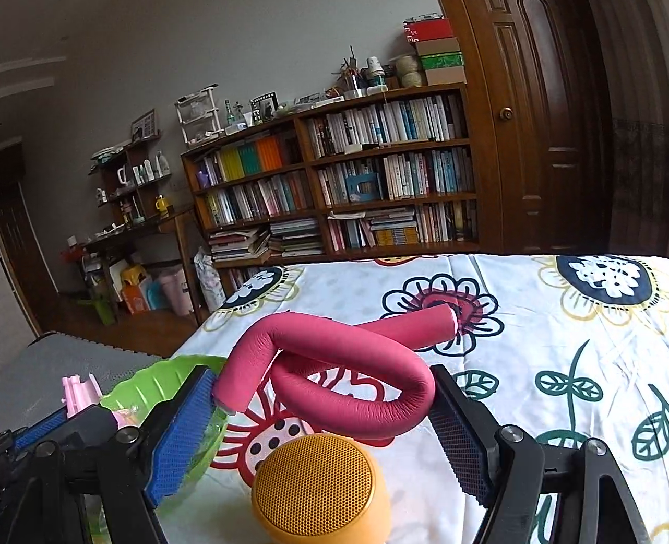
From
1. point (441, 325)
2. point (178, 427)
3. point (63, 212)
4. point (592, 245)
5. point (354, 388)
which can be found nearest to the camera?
point (178, 427)

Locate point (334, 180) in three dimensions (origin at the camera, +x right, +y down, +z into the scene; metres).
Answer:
(0.003, -0.462, 1.581)

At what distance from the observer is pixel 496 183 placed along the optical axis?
1443mm

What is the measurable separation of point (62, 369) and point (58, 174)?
288.5 cm

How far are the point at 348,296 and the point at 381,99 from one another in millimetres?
1208

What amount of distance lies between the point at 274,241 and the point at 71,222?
2.755 meters

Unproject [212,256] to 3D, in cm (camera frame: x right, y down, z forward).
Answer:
(-77.2, -10.1, 194.1)

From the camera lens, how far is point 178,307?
2103mm

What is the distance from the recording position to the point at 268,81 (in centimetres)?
155.0

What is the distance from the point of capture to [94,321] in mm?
2384

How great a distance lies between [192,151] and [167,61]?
2.666 feet

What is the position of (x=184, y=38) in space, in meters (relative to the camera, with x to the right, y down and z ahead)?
(-0.973, -1.571, 1.553)

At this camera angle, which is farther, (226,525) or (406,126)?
(406,126)

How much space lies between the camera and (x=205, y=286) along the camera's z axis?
1.995m

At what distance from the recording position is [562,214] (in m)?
1.382

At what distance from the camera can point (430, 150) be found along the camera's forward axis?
1.379 meters

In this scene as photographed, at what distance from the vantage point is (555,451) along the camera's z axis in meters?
0.061

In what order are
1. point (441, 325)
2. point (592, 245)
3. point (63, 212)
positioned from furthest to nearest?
point (63, 212) > point (592, 245) > point (441, 325)

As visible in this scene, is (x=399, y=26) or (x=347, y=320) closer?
(x=347, y=320)

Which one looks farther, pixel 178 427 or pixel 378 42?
pixel 378 42

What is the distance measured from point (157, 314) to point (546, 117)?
288.8 centimetres

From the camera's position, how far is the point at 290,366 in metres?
0.109

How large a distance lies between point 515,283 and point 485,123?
132.1 cm
